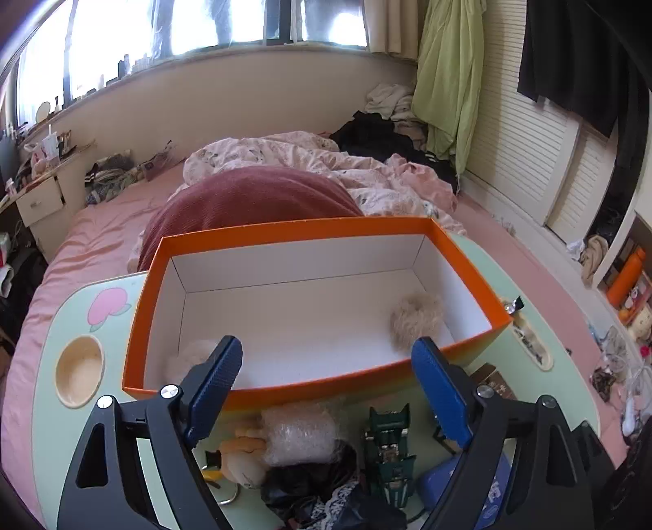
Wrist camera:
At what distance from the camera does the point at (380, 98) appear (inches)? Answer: ~42.9 inches
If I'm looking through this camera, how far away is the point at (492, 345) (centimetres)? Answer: ~19.8 centimetres
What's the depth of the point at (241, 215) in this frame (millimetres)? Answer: ~269 millimetres
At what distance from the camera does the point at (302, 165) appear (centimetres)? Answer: ~62.9 centimetres
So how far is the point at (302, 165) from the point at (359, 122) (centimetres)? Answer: ~65.2 centimetres
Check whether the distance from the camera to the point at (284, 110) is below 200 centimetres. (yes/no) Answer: Yes
